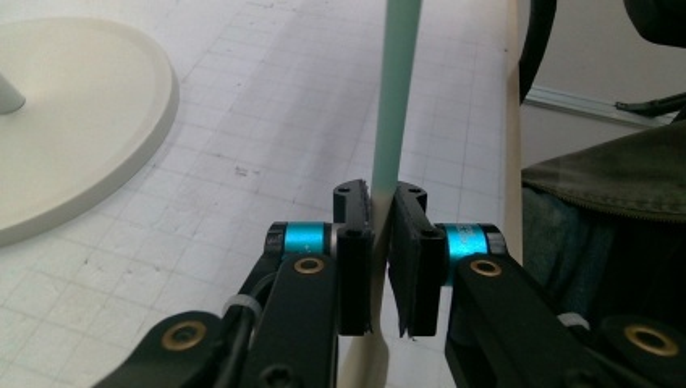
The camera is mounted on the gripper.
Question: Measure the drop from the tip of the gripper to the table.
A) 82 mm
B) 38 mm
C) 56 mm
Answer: A) 82 mm

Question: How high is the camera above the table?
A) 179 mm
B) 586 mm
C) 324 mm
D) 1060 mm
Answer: A) 179 mm

